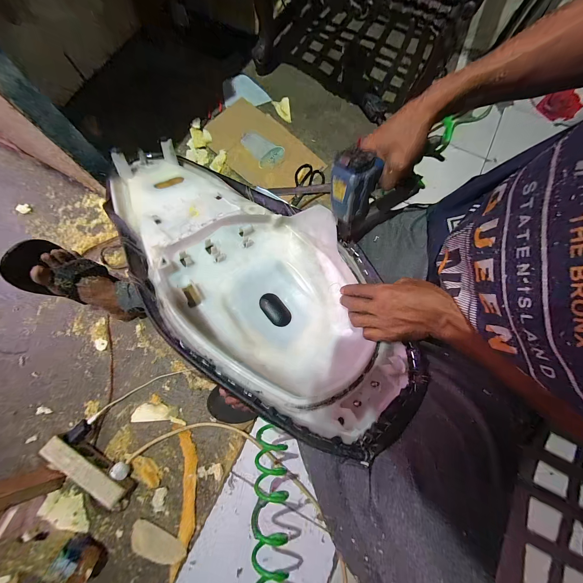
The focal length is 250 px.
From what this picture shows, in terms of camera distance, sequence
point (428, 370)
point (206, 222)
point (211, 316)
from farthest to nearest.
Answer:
point (206, 222) → point (211, 316) → point (428, 370)

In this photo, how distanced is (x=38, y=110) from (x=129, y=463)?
2.363ft

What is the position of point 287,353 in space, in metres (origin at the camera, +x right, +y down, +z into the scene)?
(-0.006, 0.099, 0.393)

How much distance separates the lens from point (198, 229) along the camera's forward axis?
17.38 inches

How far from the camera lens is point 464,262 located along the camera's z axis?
306mm

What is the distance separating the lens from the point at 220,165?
2.601 feet

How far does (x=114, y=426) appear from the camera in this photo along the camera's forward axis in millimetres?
590

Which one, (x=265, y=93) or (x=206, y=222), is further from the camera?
(x=265, y=93)

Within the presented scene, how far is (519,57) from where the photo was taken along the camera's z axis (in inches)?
10.16

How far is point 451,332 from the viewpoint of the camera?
12.43 inches

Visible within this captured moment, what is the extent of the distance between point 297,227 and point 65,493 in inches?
29.85

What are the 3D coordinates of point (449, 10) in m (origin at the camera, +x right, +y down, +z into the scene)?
(0.351, -0.622, 0.548)

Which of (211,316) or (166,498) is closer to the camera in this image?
(211,316)

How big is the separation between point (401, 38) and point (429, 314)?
1224 mm

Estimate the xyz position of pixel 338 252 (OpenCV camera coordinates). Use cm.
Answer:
(8.5, -6.9, 44.2)

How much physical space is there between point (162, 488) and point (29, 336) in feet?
1.664

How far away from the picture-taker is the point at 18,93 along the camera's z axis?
404mm

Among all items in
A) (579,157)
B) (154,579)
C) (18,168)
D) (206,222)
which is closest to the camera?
(579,157)

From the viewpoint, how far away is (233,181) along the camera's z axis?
0.568 m

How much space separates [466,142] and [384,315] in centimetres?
84.4

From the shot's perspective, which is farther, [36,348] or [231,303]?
[36,348]

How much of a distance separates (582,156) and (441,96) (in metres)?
0.182

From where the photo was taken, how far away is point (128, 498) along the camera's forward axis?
55.0 cm
